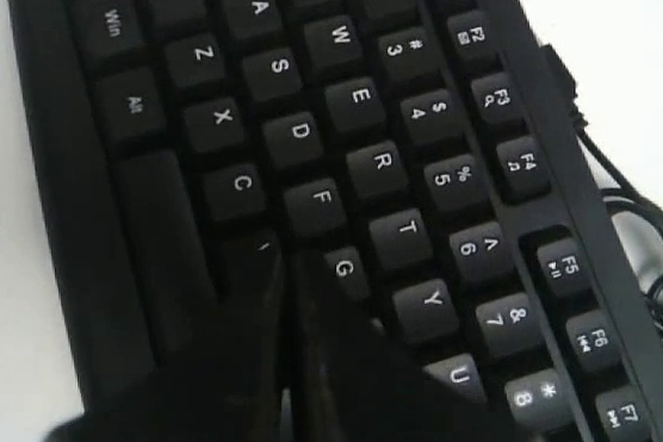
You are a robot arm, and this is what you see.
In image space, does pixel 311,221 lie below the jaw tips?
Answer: No
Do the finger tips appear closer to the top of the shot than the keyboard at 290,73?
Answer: No
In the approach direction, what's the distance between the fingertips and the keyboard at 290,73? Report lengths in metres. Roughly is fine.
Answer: 0.06 metres
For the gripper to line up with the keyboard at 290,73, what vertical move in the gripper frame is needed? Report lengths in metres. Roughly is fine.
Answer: Up: 0.04 metres
